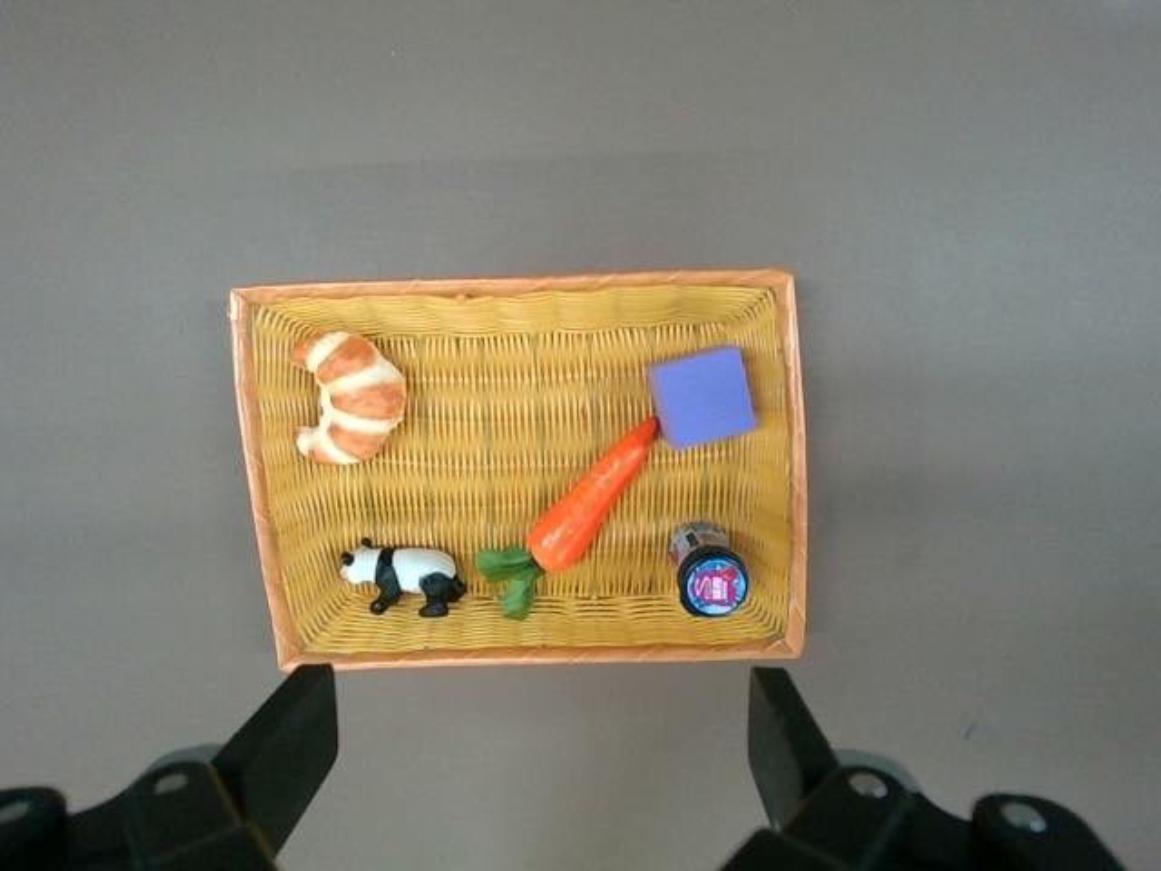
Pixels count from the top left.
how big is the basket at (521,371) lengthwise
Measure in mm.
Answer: It's about 400 millimeters long.
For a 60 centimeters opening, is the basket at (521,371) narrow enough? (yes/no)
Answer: Yes.
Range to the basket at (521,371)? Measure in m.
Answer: That's 0.554 meters.
